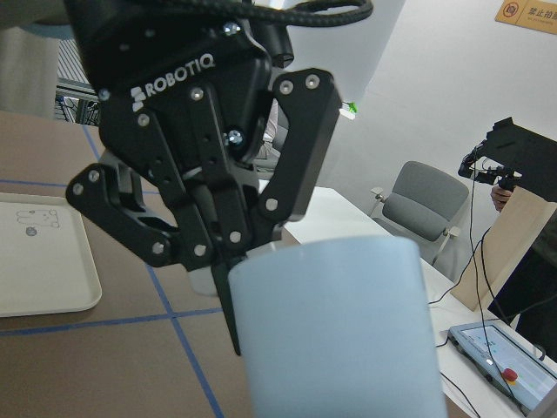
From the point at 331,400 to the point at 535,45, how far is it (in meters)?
2.86

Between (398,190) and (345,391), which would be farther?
(398,190)

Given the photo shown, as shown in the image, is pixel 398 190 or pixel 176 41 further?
pixel 398 190

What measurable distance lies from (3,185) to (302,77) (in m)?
0.80

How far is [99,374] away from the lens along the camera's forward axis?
0.48 m

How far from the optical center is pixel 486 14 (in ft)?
8.42

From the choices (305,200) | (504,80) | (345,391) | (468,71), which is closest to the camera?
(345,391)

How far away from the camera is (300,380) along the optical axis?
12.3cm

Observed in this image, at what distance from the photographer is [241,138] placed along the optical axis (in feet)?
0.56

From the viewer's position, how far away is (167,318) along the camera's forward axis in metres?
0.61

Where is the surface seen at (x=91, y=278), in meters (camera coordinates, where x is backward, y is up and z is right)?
(-0.620, -0.109, -0.289)

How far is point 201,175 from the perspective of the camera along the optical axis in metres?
0.17

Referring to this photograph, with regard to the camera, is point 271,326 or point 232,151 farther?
point 232,151

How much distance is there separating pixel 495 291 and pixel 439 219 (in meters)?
1.41

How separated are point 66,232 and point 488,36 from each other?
2764 mm

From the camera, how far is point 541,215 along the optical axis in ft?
3.71

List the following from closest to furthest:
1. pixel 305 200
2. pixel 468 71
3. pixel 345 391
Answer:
pixel 345 391 → pixel 305 200 → pixel 468 71

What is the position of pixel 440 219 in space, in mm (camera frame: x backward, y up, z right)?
(-2599, -74, 1041)

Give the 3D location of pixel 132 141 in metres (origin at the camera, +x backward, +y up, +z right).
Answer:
(-0.180, 0.029, -0.066)

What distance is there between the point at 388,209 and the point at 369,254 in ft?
8.84

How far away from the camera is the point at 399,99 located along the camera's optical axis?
3.04 meters

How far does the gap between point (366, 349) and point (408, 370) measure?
0.01m

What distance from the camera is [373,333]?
11.9cm
